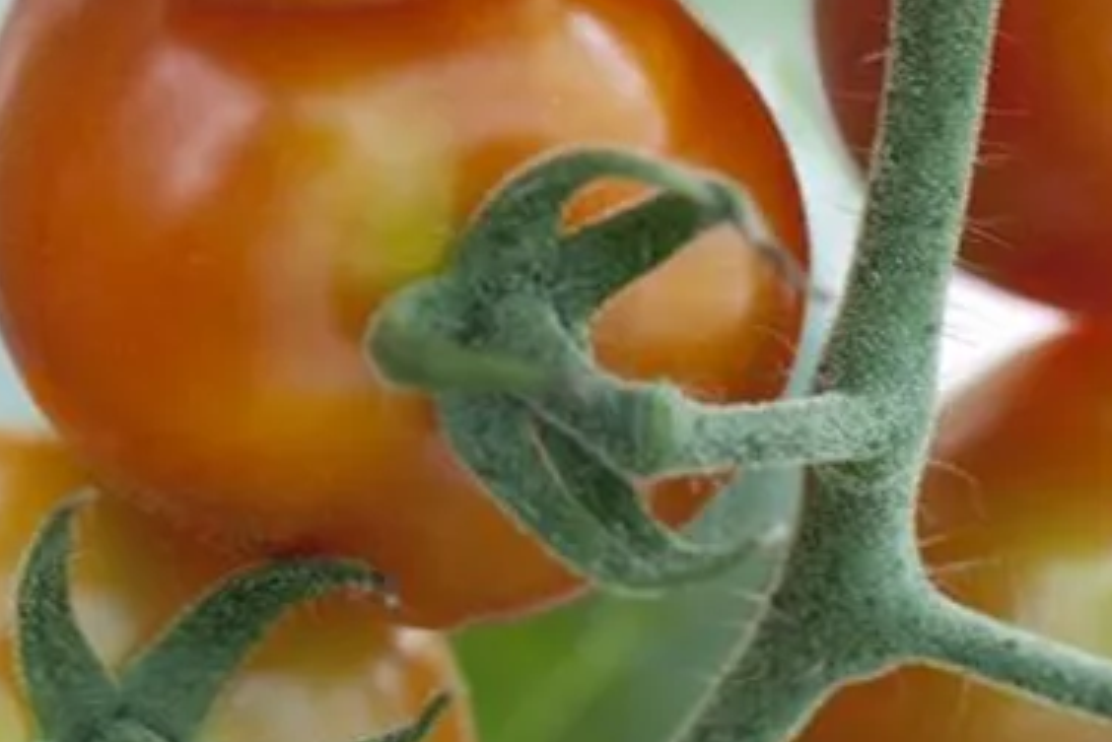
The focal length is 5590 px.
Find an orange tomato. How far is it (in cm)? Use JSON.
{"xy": [317, 214], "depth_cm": 23.5}
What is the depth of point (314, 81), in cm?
23.6
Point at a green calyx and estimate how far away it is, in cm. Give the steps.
Position in the image: (563, 388)
Edges: (480, 211), (734, 560)
Size in the image = √((734 − 480)² + (560 − 211)²) = 432 px
Physical size ≈ 1.8 cm
Distance from the camera = focal length × physical size / size in the image = 5590 × 1.8 / 432 = 23.3 cm
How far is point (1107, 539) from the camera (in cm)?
27.0
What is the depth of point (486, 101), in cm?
23.7
